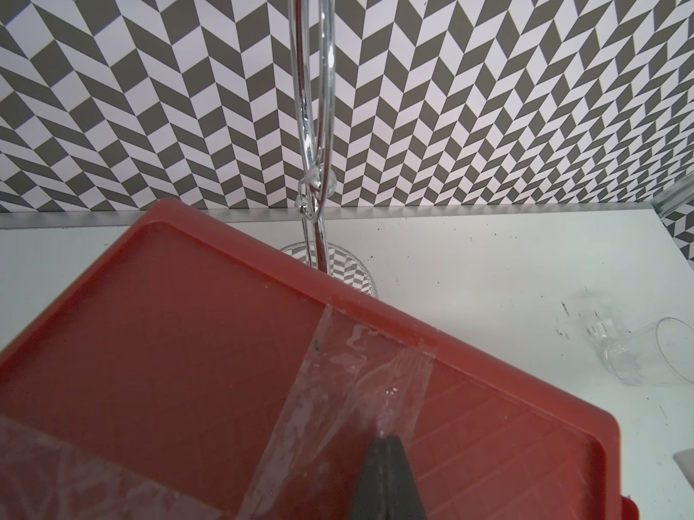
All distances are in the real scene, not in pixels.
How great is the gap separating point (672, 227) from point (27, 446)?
36.29 inches

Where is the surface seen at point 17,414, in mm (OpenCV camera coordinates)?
(-97, 43, 87)

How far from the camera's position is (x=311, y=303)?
11.3cm

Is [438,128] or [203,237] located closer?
[203,237]

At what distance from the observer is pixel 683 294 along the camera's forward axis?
0.486m

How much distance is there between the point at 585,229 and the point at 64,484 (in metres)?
0.672

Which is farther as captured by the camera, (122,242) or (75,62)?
(75,62)

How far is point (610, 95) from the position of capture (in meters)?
0.379

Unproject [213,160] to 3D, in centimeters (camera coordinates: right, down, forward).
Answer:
(-16.5, -11.5, 36.4)

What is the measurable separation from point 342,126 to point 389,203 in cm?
15.3

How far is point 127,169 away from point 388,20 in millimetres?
330

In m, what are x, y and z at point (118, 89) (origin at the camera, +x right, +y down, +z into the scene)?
(-0.219, -0.153, 0.283)

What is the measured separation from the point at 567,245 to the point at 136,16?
2.025 feet

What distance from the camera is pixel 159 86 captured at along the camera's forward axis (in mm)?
287

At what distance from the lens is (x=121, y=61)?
265 millimetres

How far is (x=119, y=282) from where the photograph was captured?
109 mm

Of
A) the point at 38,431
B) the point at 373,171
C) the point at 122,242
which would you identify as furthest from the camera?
the point at 373,171

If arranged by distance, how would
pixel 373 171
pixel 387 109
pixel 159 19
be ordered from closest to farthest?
pixel 159 19 → pixel 387 109 → pixel 373 171

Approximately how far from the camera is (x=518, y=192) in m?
0.507

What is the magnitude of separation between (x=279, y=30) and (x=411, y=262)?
0.293m

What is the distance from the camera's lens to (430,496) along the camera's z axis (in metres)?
0.089

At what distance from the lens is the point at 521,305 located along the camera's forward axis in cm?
41.6

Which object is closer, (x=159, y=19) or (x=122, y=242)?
(x=122, y=242)
